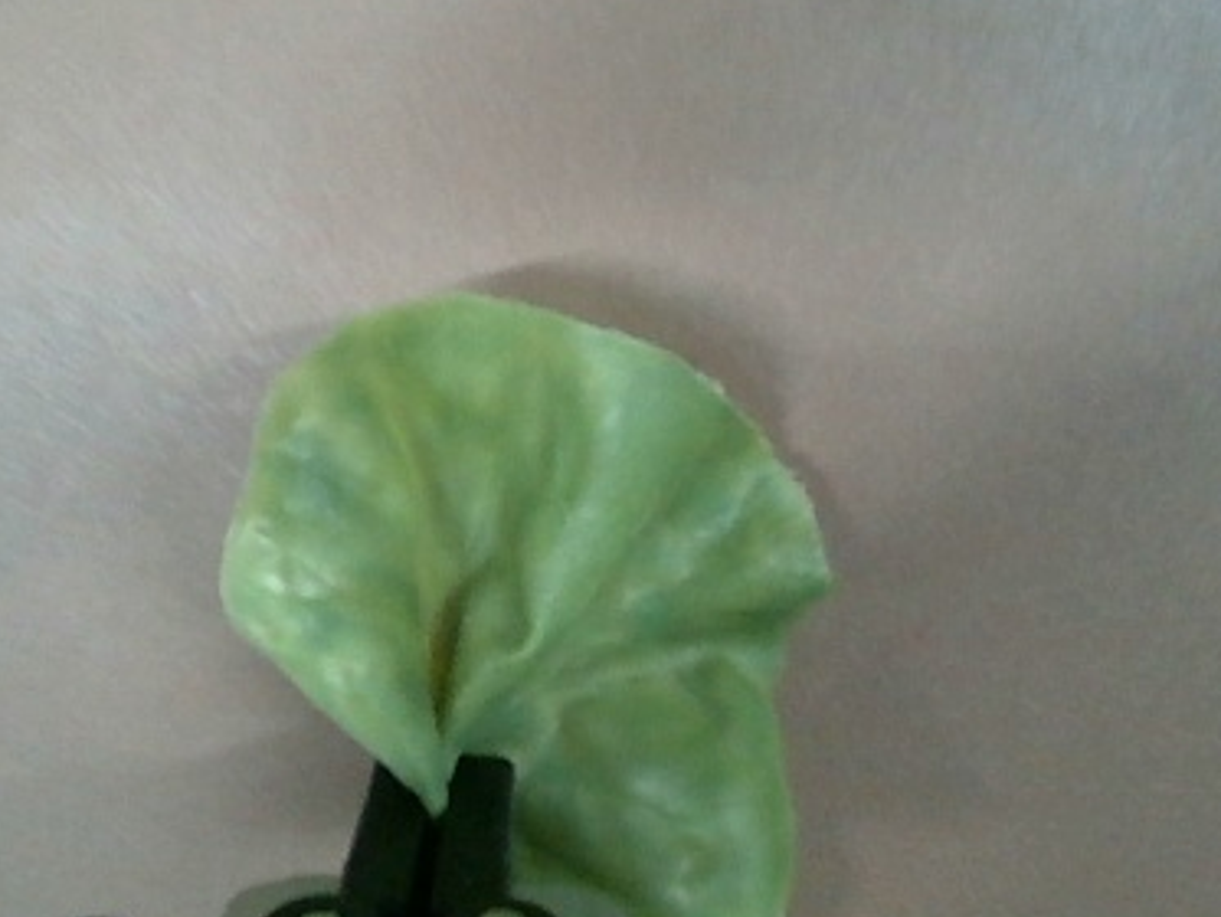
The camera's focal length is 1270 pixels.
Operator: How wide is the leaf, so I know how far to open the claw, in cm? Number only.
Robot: 8.0
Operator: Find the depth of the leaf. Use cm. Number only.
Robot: 15.3
